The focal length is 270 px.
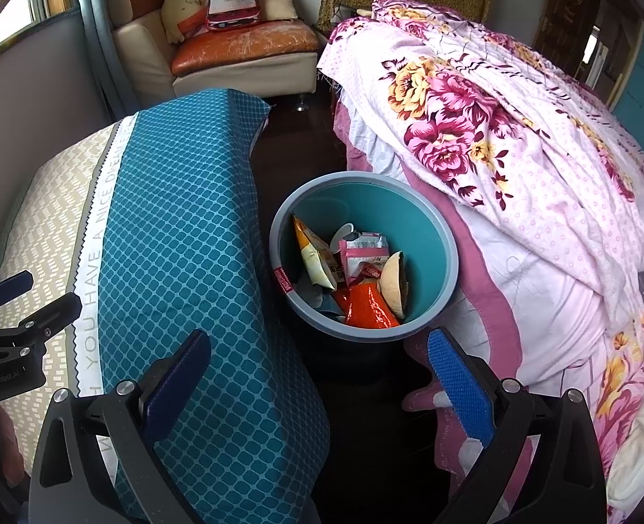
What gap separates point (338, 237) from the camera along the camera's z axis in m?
0.442

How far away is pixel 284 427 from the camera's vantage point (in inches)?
7.00

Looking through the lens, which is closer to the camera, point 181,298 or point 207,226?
point 181,298

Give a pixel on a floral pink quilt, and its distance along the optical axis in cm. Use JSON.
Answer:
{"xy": [497, 128], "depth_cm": 25.8}

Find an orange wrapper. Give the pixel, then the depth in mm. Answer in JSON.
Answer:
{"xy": [369, 309], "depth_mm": 358}

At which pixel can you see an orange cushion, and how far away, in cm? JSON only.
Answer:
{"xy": [241, 41], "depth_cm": 80.9}

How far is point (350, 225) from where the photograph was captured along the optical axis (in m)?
0.428

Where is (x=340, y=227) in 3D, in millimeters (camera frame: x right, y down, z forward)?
(32, -57, 445)

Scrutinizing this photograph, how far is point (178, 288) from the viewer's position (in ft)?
0.725

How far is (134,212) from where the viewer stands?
10.38 inches

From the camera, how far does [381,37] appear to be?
420 millimetres

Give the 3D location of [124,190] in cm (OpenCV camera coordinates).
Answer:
(-27.1, -9.7, 28.2)

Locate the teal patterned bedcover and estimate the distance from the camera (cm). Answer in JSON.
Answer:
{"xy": [185, 246], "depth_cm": 24.3}

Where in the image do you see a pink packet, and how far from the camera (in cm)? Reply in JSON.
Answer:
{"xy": [361, 252], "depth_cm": 38.6}

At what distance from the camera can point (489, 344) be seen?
295 mm

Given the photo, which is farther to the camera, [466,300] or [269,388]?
[466,300]

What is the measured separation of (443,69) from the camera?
0.337 meters

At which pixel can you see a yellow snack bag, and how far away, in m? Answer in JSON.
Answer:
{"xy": [313, 259], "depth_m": 0.333}

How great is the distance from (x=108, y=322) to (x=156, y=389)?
8.25 inches

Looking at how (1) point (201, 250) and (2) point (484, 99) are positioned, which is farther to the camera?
(2) point (484, 99)

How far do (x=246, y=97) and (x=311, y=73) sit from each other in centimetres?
73.4

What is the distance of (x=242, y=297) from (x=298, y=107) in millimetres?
1285
